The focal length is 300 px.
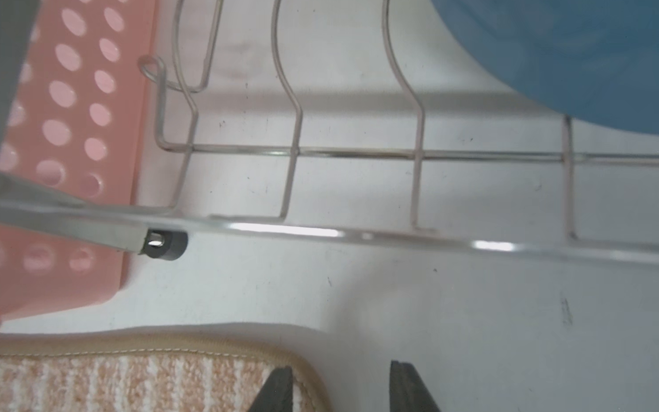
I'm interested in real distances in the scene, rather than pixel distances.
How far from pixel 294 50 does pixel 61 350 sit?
17.0 cm

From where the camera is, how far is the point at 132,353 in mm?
127

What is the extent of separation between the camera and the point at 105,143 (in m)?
0.116

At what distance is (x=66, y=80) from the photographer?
0.100 m

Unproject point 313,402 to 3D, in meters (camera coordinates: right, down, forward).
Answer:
(-0.006, 0.071, 0.117)

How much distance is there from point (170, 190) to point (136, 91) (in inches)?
1.76

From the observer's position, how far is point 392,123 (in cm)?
13.0

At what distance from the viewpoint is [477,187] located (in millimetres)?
124

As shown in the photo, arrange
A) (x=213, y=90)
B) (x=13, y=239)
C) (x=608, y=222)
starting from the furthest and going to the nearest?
(x=213, y=90) > (x=608, y=222) > (x=13, y=239)

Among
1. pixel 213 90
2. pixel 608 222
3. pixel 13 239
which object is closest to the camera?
pixel 13 239

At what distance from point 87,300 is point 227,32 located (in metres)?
0.128

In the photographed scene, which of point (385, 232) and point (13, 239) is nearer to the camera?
point (13, 239)

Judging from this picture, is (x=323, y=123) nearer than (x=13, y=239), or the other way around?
(x=13, y=239)

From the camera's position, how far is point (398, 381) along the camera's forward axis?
82 mm

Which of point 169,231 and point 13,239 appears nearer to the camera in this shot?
point 13,239

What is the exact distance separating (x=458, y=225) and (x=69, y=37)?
0.161 metres

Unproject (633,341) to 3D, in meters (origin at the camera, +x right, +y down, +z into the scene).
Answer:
(0.105, 0.044, 0.111)

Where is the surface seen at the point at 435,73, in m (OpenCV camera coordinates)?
(0.045, -0.053, 0.131)

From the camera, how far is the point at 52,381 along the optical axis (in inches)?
5.03

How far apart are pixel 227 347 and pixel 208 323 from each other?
0.041ft

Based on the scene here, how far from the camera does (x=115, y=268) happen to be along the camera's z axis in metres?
0.120

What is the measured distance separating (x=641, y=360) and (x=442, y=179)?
86 mm

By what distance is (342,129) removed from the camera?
0.131 meters
